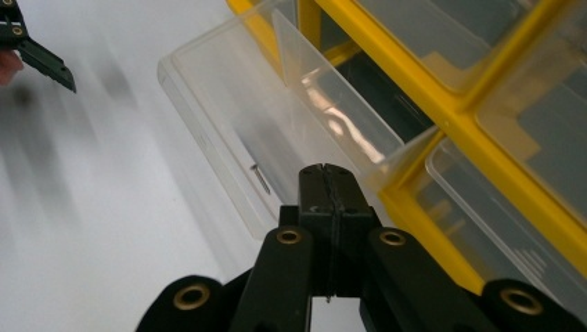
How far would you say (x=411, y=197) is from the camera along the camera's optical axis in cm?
20.5

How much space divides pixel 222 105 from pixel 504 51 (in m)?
0.224

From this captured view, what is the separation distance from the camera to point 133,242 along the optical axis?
0.761ft

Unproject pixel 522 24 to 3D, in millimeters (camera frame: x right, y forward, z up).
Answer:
(68, 88, 42)

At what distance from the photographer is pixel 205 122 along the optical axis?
0.481 feet

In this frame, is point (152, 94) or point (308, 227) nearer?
point (308, 227)

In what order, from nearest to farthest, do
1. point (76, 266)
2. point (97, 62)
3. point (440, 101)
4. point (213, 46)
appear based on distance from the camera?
point (440, 101) → point (213, 46) → point (76, 266) → point (97, 62)

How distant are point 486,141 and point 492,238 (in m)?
0.044

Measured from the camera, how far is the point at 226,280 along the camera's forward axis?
8.57 inches

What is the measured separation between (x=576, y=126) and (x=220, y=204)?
0.692 ft

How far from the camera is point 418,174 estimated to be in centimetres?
18.1

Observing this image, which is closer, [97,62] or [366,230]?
[366,230]

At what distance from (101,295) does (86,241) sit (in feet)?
0.147

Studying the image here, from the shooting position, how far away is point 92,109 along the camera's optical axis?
0.281 metres

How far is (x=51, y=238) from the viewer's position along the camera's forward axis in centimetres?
23.7

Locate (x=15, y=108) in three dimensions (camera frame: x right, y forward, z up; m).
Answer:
(-0.266, 0.287, 0.055)

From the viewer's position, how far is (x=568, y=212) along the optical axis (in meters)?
0.103

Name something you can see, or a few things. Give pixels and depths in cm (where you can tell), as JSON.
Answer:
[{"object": "small screw", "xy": [260, 179]}, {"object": "organizer", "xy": [416, 83], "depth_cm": 13.0}]
